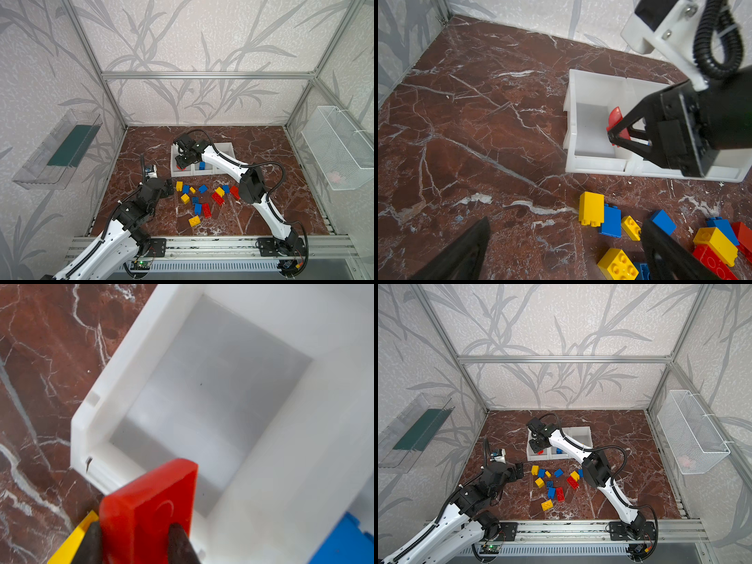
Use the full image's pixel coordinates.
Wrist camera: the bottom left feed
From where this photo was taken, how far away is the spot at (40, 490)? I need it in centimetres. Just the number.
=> 19.7
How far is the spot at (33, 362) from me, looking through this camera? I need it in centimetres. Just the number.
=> 19.3
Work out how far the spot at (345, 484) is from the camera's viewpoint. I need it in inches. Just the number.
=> 5.1
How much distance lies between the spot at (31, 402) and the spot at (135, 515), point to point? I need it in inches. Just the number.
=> 7.3
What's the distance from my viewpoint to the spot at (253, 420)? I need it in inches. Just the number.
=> 8.0
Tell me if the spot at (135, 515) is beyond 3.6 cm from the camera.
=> yes
